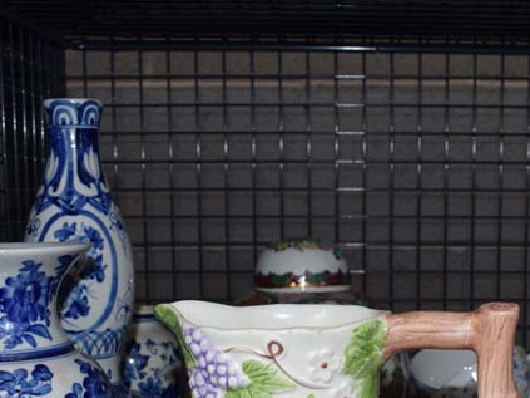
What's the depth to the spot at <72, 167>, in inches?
38
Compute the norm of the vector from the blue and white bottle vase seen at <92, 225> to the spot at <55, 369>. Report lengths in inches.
6
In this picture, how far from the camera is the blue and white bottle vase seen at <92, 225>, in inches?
38
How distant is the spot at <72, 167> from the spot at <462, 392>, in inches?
15
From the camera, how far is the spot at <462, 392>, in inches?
46
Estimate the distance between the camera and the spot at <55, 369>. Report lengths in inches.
33
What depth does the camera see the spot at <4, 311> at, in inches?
33
